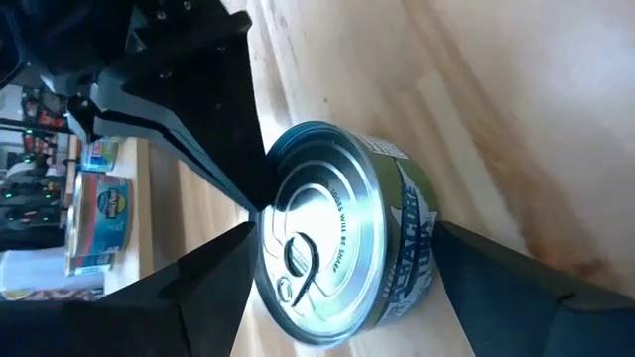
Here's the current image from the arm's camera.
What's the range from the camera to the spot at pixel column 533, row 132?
95mm.
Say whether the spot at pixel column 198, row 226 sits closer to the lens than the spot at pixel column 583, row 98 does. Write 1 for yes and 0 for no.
0
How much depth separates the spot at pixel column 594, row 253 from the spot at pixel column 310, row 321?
34mm.
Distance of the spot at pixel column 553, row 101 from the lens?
92mm.
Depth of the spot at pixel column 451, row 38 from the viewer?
117mm.
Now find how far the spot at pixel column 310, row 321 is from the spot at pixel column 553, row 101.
105mm.
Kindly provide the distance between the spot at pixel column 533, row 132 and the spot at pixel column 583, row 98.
14mm.
